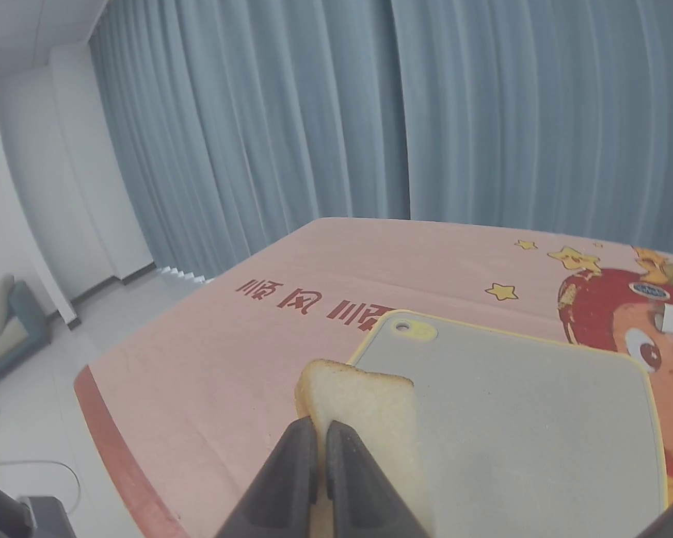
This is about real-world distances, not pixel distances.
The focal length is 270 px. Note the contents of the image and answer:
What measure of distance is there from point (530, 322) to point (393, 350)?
14.2cm

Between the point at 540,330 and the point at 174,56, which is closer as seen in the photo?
the point at 540,330

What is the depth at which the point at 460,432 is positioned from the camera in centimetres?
14.9

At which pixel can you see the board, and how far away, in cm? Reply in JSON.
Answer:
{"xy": [530, 426], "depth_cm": 13.9}

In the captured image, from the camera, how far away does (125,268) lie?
8.708 ft

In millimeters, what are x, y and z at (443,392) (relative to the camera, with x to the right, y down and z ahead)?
(80, 90, 180)

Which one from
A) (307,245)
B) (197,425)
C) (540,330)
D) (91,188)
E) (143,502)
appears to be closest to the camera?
(143,502)

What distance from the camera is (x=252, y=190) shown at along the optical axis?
1426 millimetres

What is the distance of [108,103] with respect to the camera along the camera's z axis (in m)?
1.940

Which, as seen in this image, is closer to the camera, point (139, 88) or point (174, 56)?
point (174, 56)

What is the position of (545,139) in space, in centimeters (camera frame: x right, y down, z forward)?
(64.9, -40.9, 67.0)

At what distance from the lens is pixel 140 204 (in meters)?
2.348

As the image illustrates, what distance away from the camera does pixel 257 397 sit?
20.3 cm

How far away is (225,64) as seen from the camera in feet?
3.699

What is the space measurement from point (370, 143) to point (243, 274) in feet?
2.580

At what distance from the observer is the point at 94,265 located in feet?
7.998

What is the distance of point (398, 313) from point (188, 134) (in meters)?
1.839

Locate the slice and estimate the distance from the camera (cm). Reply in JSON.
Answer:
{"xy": [371, 423], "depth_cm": 9.0}

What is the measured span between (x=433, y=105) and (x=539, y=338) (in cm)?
87.5
